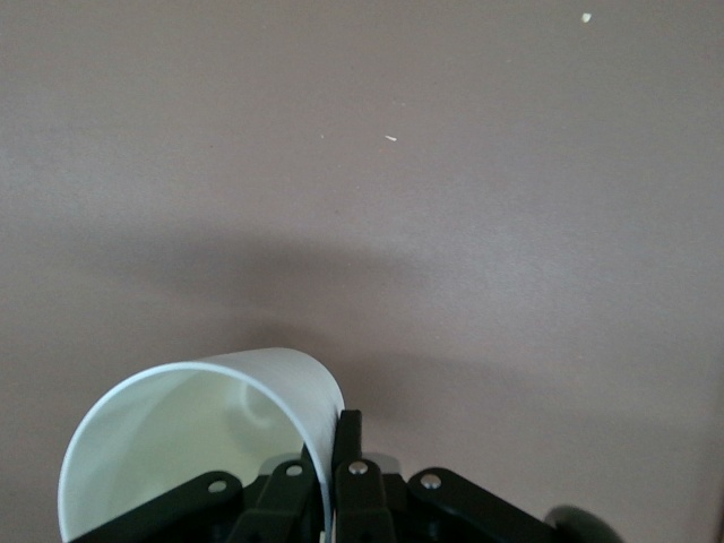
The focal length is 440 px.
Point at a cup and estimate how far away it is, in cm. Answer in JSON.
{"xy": [179, 421], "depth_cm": 17.5}
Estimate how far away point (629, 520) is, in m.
0.243
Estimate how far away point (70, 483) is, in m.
0.128
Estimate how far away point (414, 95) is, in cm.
24.4
